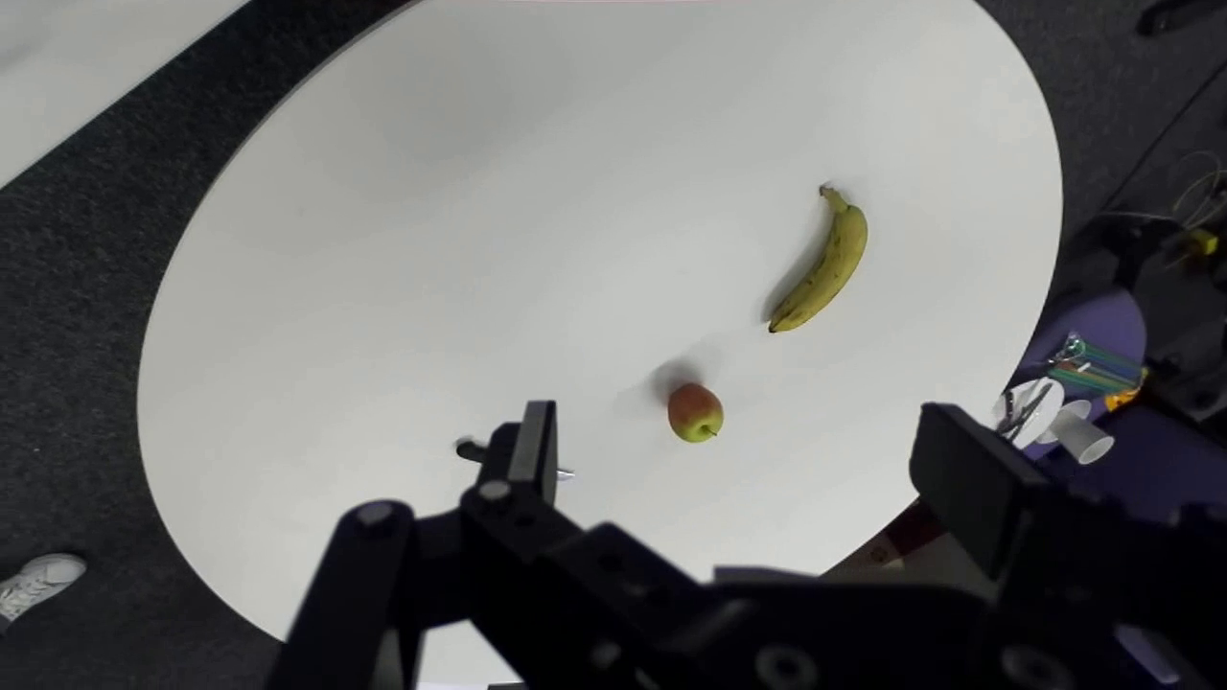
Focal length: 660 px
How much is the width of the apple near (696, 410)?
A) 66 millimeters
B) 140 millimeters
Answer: A
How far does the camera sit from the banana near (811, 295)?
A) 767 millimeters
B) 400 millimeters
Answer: A
